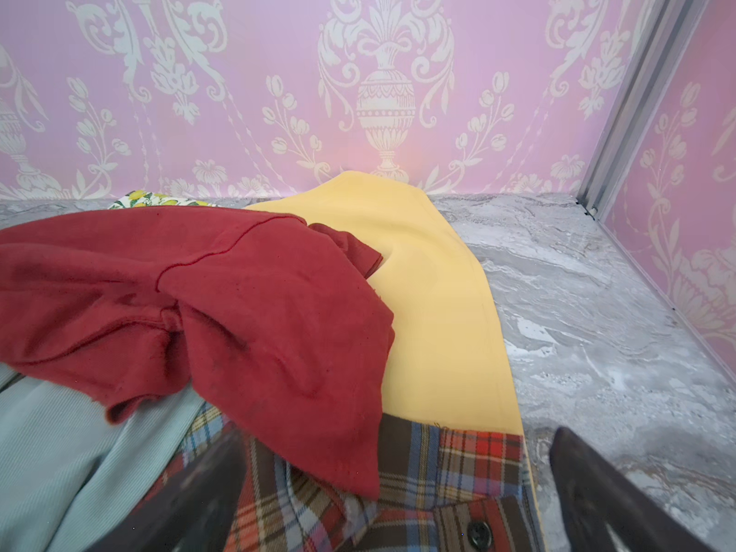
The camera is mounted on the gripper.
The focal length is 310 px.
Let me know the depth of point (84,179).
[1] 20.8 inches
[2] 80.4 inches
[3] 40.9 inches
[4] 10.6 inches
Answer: [1]
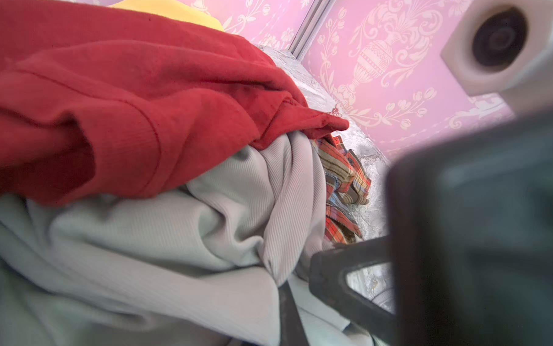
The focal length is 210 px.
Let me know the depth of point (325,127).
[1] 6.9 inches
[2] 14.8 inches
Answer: [1]
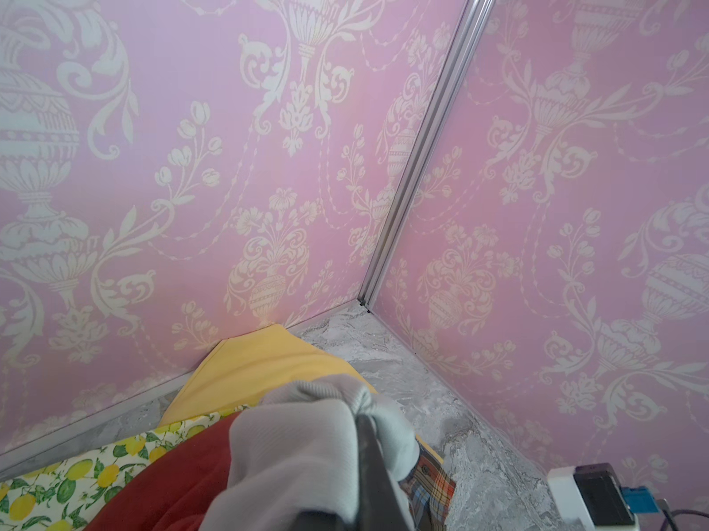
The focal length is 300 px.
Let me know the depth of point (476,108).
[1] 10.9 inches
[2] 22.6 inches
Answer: [2]
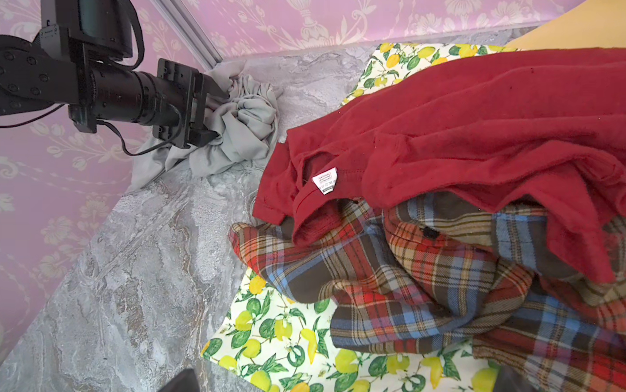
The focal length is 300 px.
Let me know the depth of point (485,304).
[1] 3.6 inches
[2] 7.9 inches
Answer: [2]
